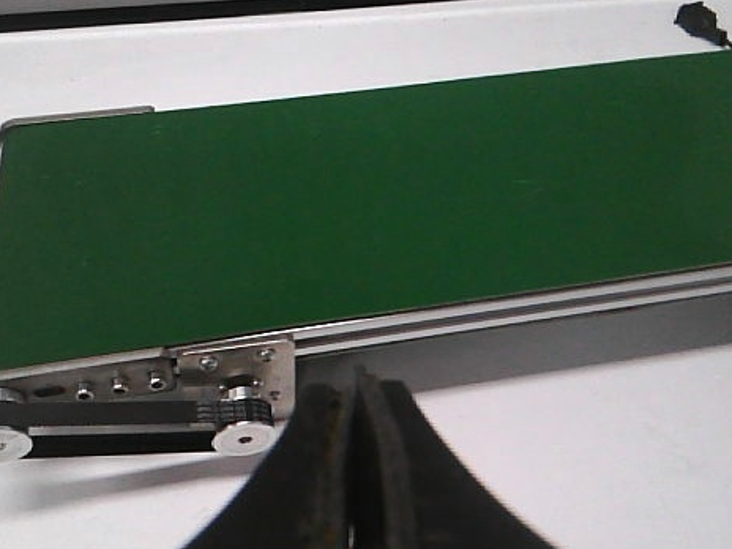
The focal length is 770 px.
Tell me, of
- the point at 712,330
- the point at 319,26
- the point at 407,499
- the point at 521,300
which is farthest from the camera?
the point at 319,26

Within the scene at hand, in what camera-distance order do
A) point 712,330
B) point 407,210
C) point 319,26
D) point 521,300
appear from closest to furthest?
point 521,300
point 407,210
point 712,330
point 319,26

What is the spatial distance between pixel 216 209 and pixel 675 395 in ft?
0.802

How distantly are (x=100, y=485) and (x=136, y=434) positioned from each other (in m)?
0.050

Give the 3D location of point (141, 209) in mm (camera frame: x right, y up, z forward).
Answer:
(-106, 31, 364)

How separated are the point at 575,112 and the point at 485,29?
0.190m

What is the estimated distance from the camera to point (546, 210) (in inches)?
14.64

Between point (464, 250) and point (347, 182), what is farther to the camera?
point (347, 182)

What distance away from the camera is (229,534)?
0.249 feet

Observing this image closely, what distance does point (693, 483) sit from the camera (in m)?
0.364

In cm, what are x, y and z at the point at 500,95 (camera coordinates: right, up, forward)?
(7.4, 9.8, 42.5)

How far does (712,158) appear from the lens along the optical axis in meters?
0.399

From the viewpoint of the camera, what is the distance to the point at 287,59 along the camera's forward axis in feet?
1.801

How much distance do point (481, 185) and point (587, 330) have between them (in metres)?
0.100

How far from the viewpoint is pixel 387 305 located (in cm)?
33.4

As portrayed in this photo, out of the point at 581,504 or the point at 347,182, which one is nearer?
the point at 581,504

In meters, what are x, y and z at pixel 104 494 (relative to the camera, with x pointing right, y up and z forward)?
(-0.117, -0.099, 0.350)

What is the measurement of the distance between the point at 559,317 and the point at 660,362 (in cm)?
8.0

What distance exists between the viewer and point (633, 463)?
36.9cm

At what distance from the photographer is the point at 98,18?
0.566m

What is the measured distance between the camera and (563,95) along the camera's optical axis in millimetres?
426

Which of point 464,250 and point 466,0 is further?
point 466,0

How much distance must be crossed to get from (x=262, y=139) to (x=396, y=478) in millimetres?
327
